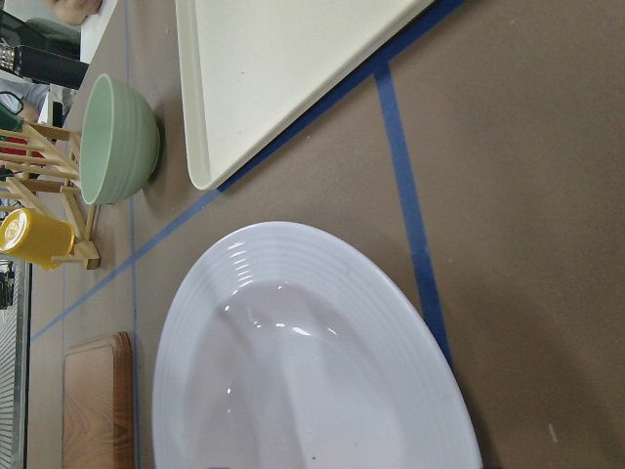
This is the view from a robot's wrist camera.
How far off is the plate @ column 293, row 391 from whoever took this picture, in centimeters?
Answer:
25.4 cm.
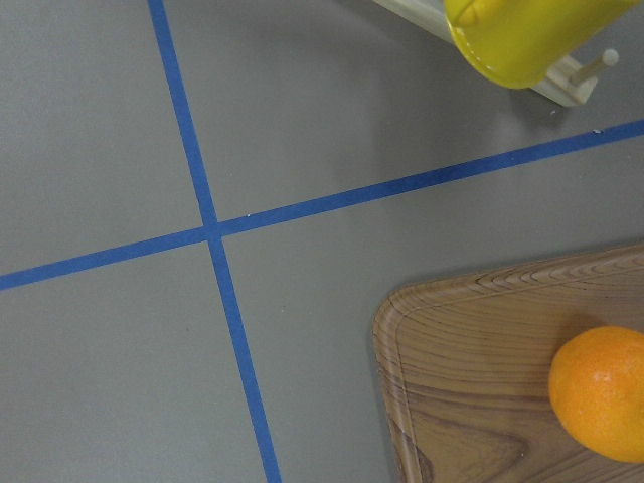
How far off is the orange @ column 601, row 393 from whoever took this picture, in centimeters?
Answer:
25.0 cm.
